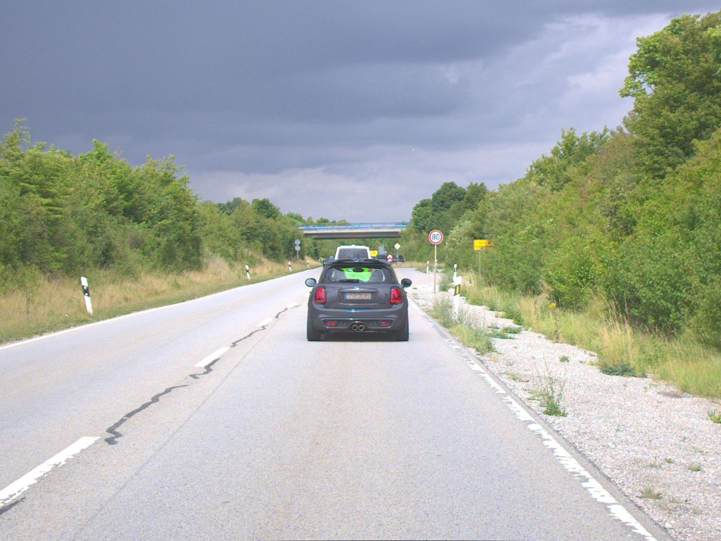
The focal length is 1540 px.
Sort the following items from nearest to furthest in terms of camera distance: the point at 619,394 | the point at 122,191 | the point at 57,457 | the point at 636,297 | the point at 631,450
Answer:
the point at 57,457
the point at 631,450
the point at 619,394
the point at 636,297
the point at 122,191

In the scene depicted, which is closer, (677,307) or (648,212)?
(677,307)

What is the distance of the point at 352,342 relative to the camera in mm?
26551

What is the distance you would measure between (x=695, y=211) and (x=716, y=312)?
425 inches

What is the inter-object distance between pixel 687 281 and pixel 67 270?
2910 cm

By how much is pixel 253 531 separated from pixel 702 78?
131 feet

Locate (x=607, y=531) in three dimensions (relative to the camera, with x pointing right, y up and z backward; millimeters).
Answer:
(1364, -1432, -8523)

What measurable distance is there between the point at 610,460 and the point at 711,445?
7.62ft

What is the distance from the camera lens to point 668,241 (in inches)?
1224

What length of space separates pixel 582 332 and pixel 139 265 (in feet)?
121

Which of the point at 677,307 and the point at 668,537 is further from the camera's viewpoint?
the point at 677,307

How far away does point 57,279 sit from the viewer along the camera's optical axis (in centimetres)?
4808

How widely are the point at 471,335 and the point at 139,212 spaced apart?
52.4 metres

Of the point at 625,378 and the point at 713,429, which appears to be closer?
the point at 713,429

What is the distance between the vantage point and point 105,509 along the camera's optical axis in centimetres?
924

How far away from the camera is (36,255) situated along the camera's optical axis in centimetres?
5035

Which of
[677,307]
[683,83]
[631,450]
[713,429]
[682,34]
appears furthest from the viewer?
[682,34]

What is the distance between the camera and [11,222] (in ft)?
147

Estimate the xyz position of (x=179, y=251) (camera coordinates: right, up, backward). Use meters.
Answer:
(-9.24, 0.96, -78.83)

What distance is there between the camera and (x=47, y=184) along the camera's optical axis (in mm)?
53389

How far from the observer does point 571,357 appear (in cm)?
2516

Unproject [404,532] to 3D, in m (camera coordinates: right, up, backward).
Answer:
(0.25, -1.44, -8.57)

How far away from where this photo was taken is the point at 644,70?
52517 millimetres
